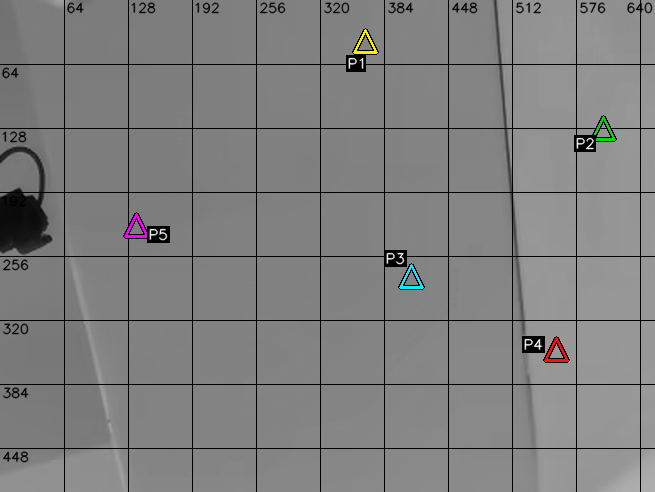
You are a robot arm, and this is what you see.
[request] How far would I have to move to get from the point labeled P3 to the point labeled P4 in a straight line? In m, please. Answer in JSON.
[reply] {"value_m": 0.139}
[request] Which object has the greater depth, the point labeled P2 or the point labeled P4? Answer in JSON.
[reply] {"value": "point labeled P4"}
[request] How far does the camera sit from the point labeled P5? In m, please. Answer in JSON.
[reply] {"value_m": 0.845}
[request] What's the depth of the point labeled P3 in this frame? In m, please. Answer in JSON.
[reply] {"value_m": 0.930}
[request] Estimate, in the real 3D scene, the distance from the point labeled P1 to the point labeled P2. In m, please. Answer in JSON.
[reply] {"value_m": 0.205}
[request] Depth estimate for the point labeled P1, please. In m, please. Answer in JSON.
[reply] {"value_m": 0.842}
